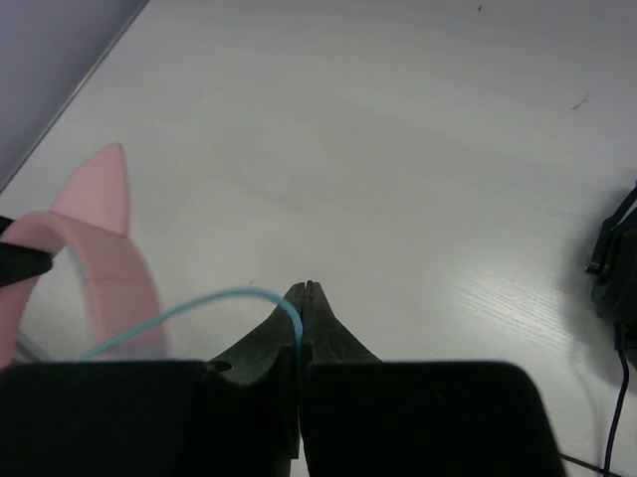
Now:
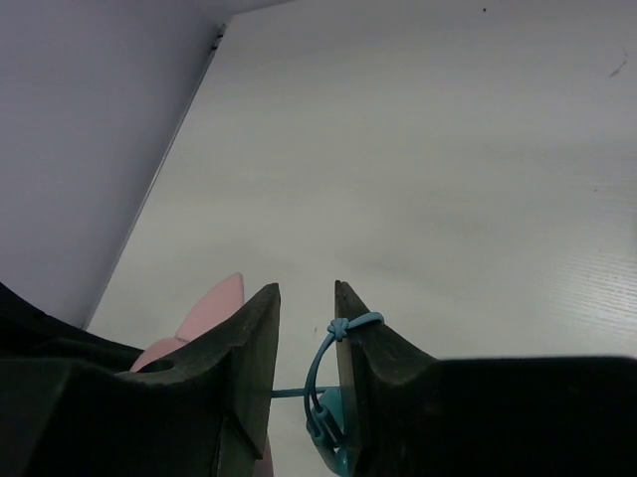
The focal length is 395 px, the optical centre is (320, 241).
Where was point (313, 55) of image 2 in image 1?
out of view
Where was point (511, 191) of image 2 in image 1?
[465, 190]
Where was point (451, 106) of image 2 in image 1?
[429, 94]
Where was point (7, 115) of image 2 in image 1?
out of view
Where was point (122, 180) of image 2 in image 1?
[43, 68]
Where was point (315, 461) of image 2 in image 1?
hidden
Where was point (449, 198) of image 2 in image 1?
[408, 182]
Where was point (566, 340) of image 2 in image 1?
[483, 333]
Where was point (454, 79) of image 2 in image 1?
[437, 67]
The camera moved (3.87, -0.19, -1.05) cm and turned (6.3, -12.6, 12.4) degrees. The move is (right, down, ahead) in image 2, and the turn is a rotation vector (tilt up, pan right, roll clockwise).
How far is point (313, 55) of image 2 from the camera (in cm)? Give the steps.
Same point in image 1: out of view, so can't triangulate
Depth ≈ 59.7 cm
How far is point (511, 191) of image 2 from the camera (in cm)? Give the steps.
Same point in image 1: (465, 190)
Lens distortion: small
Corrected for the turn = (465, 190) rotated by (-6.3, 12.6, -12.4) degrees = (559, 188)
Parallax in x = 559 - 511 = 48 px
Pixels from centre = 559 - 320 = 239 px
Depth = (focal length × move right - pixels from centre × move ahead) / parallax = (395 × 3.87 - 239 × (-1.05)) / 48 = (1528.65 - (-250.95)) / 48 = 1779.6 / 48 = 37.1 cm
